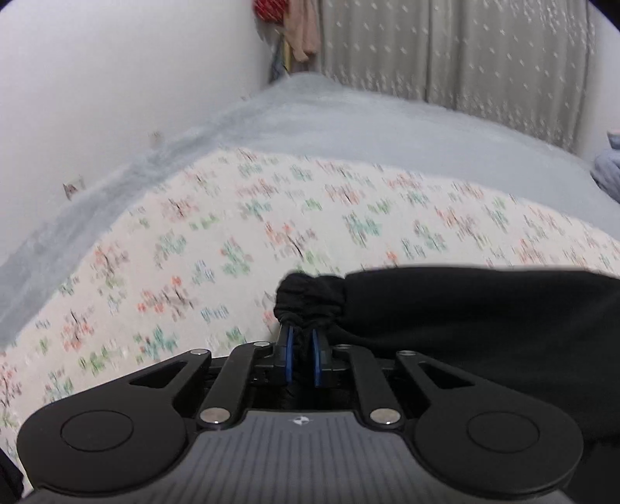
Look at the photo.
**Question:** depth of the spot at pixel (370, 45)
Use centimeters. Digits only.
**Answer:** 154.1

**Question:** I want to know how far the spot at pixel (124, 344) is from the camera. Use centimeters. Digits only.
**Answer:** 20.2

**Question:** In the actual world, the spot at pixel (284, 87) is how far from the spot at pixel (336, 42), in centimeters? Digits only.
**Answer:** 115.6

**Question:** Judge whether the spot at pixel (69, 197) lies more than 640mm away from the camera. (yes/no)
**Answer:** Yes

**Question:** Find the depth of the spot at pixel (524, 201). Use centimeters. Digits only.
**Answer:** 36.7

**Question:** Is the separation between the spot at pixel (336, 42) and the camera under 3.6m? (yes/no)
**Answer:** Yes

